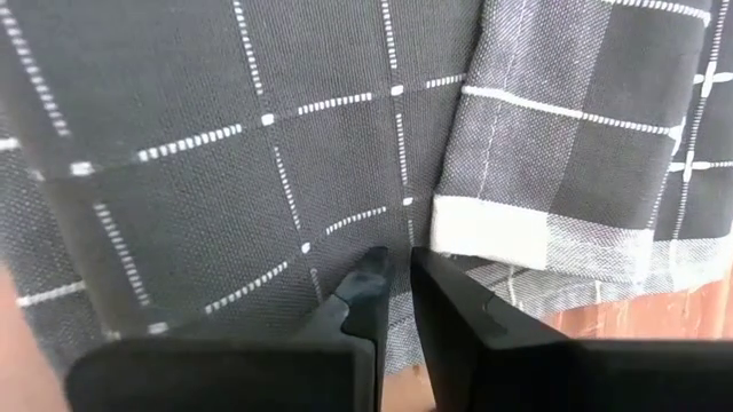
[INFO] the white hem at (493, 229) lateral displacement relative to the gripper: Right by 0.029 m
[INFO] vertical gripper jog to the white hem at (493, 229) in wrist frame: Up by 0.008 m
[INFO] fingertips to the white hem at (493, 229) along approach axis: 0.011 m
